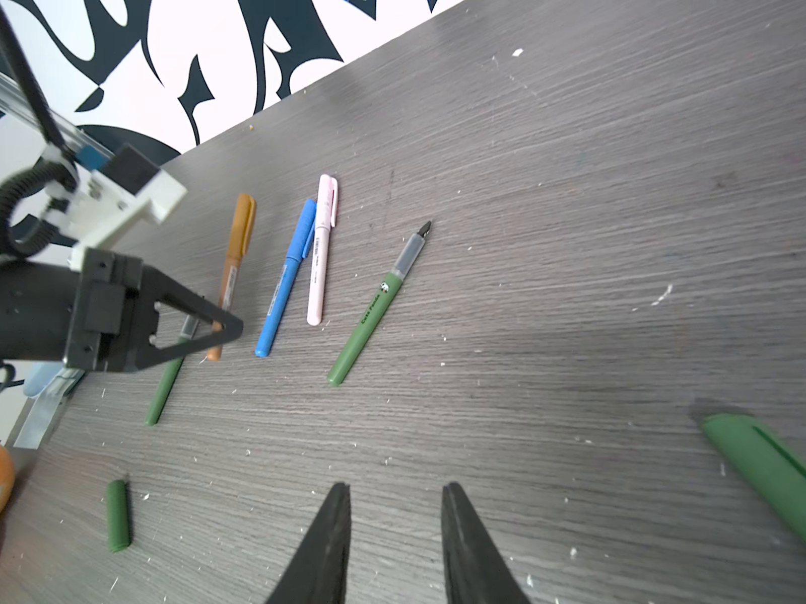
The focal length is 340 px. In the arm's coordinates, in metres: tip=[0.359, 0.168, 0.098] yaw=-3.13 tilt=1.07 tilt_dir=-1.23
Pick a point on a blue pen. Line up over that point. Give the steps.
Blue pen: at (299, 246)
Where the gripper would land: (494, 504)
Gap right in the picture ≈ -0.145 m
Gap up in the picture ≈ 0.188 m
Picture right, in the arm's axes = (cos(yaw), sin(yaw)) = (cos(-3.13), sin(-3.13)) = (-1.000, -0.012)
Picture up, in the arm's axes = (-sin(yaw), cos(yaw)) = (0.012, -1.000)
Move = gap right * picture right + gap up * picture up = -0.145 * (-1.000, -0.012) + 0.188 * (0.012, -1.000) = (0.147, -0.186) m
New position = tip + move = (0.359, 0.168) + (0.147, -0.186) = (0.506, -0.018) m
Distance to move = sqrt(0.147^2 + (-0.186)^2) = 0.237 m
Already lined up (within 0.02 m)? 0.237 >= 0.02, so no
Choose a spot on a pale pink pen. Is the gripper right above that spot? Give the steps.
Pale pink pen: at (326, 210)
Where the gripper would land: (494, 504)
Gap right in the picture ≈ -0.117 m
Gap up in the picture ≈ 0.212 m
Picture right, in the arm's axes = (cos(yaw), sin(yaw)) = (cos(-3.13), sin(-3.13)) = (-1.000, -0.012)
Picture up, in the arm's axes = (-sin(yaw), cos(yaw)) = (0.012, -1.000)
Move = gap right * picture right + gap up * picture up = -0.117 * (-1.000, -0.012) + 0.212 * (0.012, -1.000) = (0.120, -0.211) m
New position = tip + move = (0.359, 0.168) + (0.120, -0.211) = (0.479, -0.043) m
Distance to move = sqrt(0.120^2 + (-0.211)^2) = 0.243 m
Lined up (within 0.02 m)? 0.243 >= 0.02, so no
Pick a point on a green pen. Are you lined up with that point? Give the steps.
Green pen: at (390, 286)
Where the gripper would land: (494, 504)
Gap right in the picture ≈ -0.053 m
Gap up in the picture ≈ 0.122 m
Picture right, in the arm's axes = (cos(yaw), sin(yaw)) = (cos(-3.13), sin(-3.13)) = (-1.000, -0.012)
Picture up, in the arm's axes = (-sin(yaw), cos(yaw)) = (0.012, -1.000)
Move = gap right * picture right + gap up * picture up = -0.053 * (-1.000, -0.012) + 0.122 * (0.012, -1.000) = (0.054, -0.121) m
New position = tip + move = (0.359, 0.168) + (0.054, -0.121) = (0.413, 0.047) m
Distance to move = sqrt(0.054^2 + (-0.121)^2) = 0.133 m
Lined up (within 0.02 m)? 0.133 >= 0.02, so no
